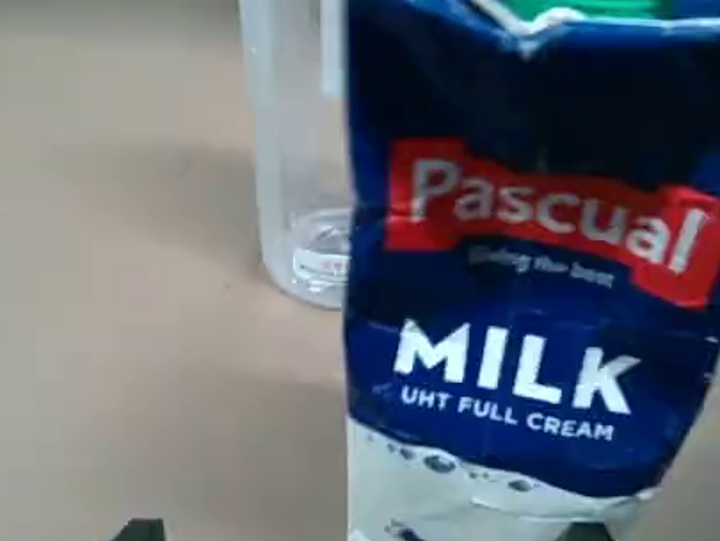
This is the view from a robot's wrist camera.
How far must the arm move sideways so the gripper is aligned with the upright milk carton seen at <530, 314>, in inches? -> About 1.2 in to the right.
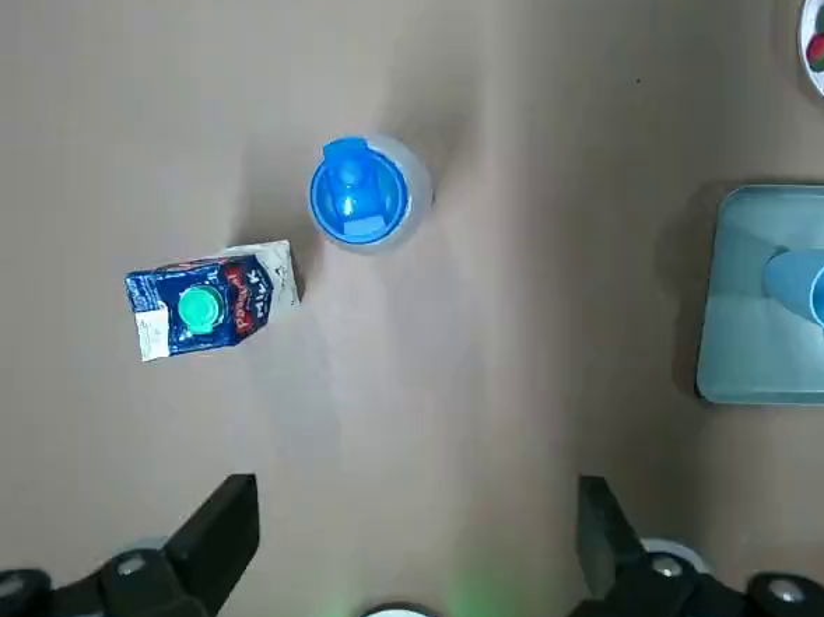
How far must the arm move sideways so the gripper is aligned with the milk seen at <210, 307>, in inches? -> About 7.1 in to the left.
